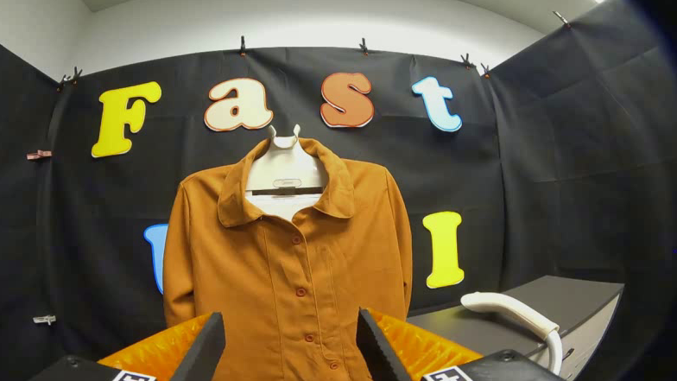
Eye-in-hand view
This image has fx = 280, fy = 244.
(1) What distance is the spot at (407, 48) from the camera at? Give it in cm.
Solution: 116.3
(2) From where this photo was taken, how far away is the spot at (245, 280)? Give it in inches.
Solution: 15.8
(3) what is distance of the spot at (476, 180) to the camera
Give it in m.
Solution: 1.089
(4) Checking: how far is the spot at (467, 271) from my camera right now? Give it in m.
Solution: 1.010
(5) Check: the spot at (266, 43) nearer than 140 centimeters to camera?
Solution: yes
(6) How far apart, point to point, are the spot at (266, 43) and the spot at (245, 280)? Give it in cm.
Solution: 103.7
